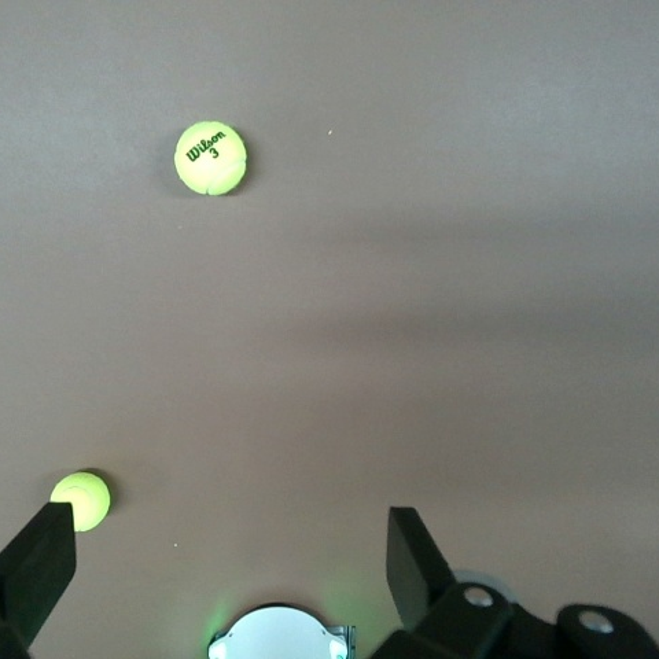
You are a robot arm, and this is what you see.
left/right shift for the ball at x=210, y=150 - Left: 40 mm.
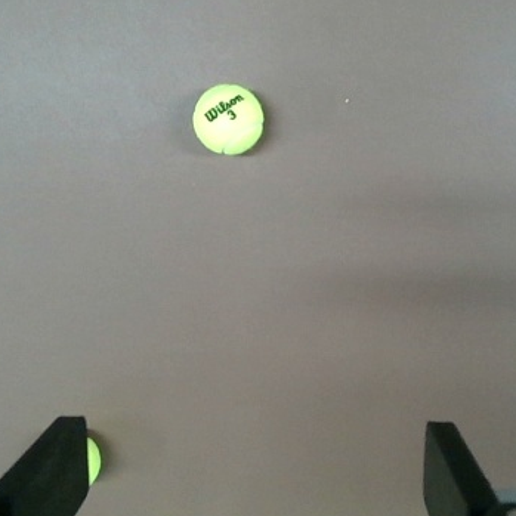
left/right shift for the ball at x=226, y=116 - Left: 52 mm.
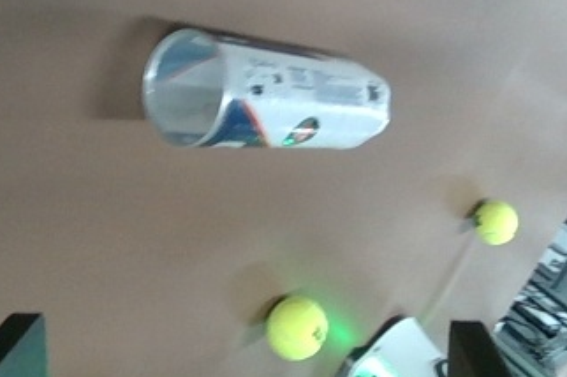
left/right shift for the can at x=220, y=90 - Left: 33 mm.
